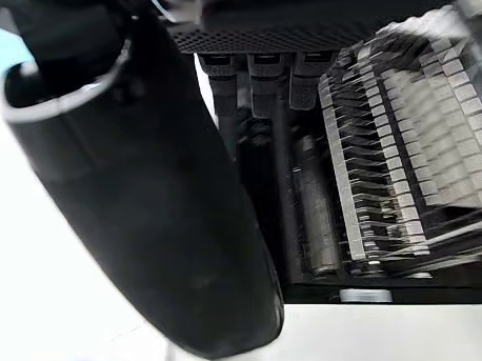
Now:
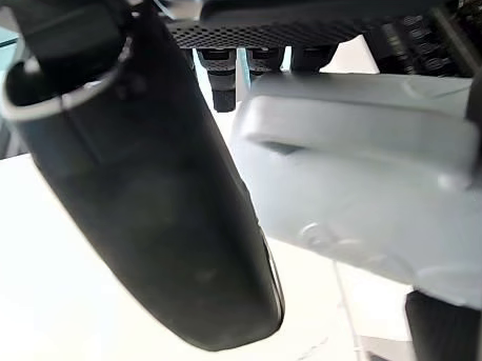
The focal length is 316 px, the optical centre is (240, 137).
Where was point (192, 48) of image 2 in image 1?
on the gripper
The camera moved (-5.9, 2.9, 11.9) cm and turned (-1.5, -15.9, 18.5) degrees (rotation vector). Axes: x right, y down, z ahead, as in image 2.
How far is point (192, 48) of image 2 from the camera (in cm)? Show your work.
In image 1: it moves with the camera, so can't triangulate
Depth ≈ 8.7 cm
